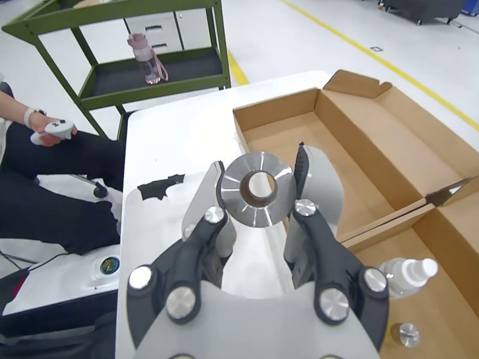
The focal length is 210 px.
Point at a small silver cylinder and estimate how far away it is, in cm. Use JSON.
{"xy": [406, 334], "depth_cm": 20.7}
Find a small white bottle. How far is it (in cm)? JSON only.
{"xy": [404, 274], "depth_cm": 19.0}
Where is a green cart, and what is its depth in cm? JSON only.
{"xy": [131, 6], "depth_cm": 63.3}
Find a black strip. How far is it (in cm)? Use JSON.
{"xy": [160, 186], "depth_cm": 28.8}
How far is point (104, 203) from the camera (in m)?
0.61
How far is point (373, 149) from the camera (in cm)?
36.1
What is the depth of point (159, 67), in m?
0.95
